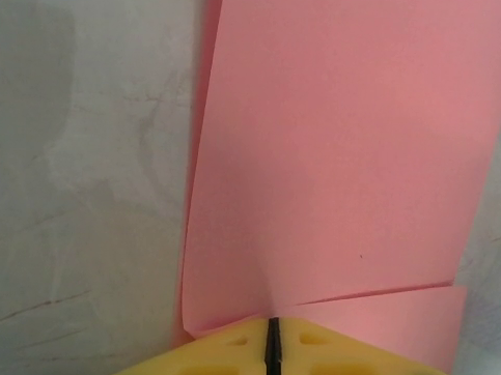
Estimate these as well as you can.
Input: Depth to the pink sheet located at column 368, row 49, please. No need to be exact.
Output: About 9cm.
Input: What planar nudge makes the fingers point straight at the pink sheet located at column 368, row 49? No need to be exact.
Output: Right 2cm / up 6cm.
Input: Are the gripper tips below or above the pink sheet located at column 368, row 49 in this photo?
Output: Below.
